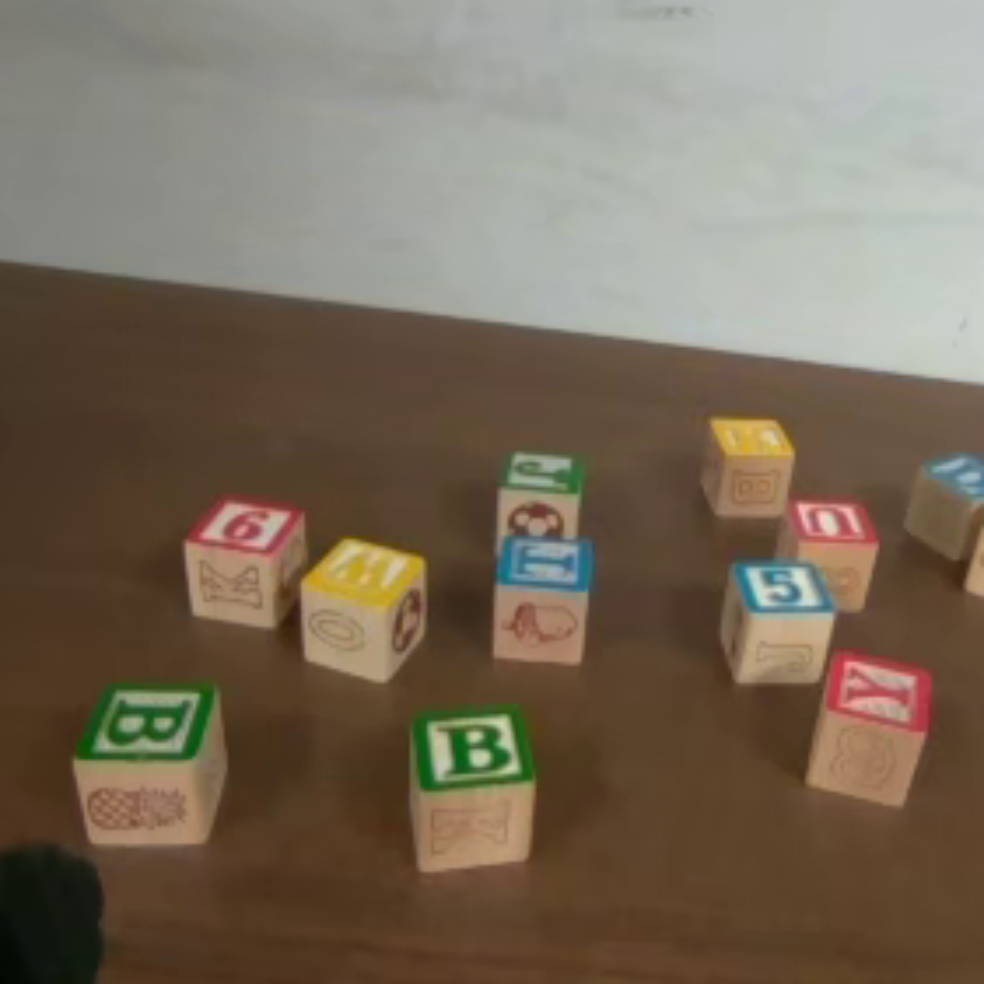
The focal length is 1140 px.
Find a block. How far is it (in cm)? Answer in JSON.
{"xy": [148, 754], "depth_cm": 28.3}
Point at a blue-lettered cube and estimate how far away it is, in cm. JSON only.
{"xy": [544, 569], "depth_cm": 37.1}
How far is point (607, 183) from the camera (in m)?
0.580
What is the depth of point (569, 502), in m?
0.417
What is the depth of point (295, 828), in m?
0.308
